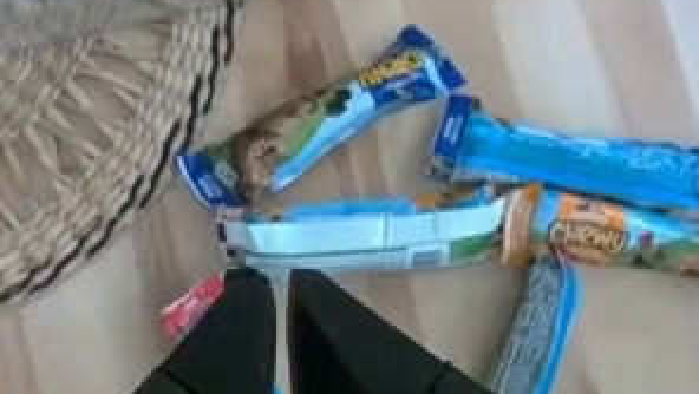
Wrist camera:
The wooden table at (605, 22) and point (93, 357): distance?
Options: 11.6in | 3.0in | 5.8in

11.6in

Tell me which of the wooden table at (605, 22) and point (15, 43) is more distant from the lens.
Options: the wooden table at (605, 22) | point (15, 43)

the wooden table at (605, 22)

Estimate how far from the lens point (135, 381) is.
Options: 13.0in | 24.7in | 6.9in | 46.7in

13.0in

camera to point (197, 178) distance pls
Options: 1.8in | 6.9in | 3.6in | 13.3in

13.3in

